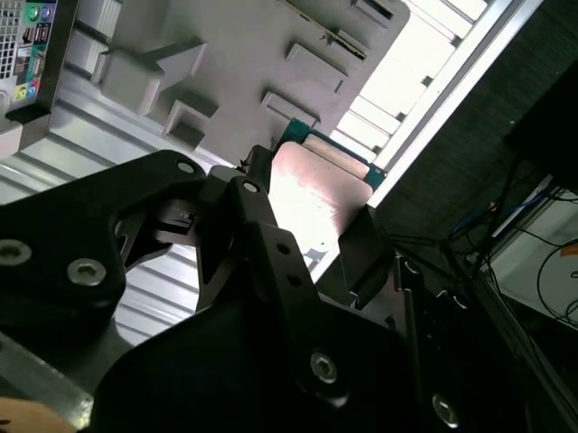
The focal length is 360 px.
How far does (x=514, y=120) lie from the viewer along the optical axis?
117.3 centimetres

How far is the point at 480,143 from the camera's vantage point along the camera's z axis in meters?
1.217

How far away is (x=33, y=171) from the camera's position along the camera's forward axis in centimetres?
39.2

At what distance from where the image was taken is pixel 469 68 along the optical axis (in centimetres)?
33.0

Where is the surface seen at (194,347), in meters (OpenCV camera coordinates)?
(-0.017, 0.025, 0.065)

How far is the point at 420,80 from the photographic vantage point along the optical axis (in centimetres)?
33.6

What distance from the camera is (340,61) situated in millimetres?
322

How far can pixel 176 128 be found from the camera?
13.17 inches

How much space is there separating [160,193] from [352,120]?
291 millimetres

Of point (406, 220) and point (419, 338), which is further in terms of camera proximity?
point (406, 220)

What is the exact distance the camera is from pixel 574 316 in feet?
4.757

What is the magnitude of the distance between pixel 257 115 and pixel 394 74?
0.134 metres

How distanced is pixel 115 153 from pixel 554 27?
1259mm

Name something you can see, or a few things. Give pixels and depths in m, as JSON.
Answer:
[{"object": "cpu", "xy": [311, 179], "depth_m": 0.144}]

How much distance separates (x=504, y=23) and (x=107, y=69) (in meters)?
0.323

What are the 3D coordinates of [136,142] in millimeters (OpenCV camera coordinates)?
(-159, -75, 374)

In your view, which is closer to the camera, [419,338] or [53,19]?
[419,338]

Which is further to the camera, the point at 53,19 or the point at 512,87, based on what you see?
the point at 512,87
